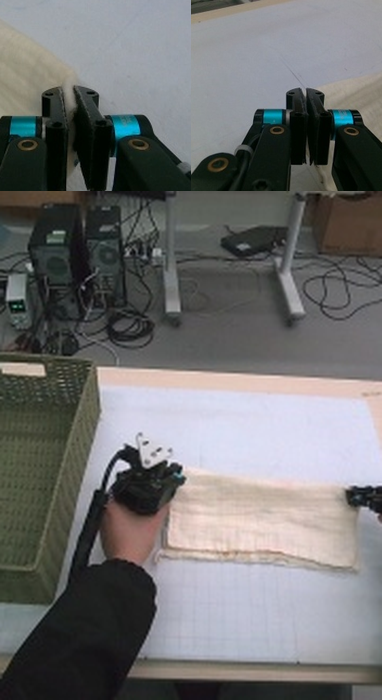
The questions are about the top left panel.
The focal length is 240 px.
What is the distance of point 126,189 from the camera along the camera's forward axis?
7.1 cm

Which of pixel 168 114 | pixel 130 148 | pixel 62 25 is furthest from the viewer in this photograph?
pixel 62 25

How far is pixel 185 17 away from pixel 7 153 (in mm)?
159

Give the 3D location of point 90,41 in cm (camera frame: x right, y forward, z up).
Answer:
(-0.4, 17.3, 3.9)

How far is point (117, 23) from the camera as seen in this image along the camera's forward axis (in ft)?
0.59

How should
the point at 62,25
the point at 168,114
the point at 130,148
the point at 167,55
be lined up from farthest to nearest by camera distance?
the point at 62,25
the point at 167,55
the point at 168,114
the point at 130,148

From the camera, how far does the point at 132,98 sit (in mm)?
149

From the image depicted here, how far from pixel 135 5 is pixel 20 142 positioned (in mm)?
154

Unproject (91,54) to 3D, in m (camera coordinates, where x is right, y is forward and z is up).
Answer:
(-0.003, 0.167, 0.028)

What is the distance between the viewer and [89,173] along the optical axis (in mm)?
82

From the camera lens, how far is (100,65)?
0.16 m

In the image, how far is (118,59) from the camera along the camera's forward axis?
0.16 metres

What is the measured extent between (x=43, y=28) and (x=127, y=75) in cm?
7.7

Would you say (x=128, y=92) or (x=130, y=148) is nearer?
(x=130, y=148)

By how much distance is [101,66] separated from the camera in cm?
16.2

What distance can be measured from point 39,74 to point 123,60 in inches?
2.20

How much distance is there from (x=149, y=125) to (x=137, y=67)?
0.254 ft

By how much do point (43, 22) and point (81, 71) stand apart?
6.0cm

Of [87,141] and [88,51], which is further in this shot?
[88,51]

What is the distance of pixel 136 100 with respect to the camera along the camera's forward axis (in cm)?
14.8

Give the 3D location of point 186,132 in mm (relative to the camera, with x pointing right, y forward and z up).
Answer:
(46, 137, -20)

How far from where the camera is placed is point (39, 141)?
69 millimetres

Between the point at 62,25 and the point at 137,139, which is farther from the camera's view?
the point at 62,25
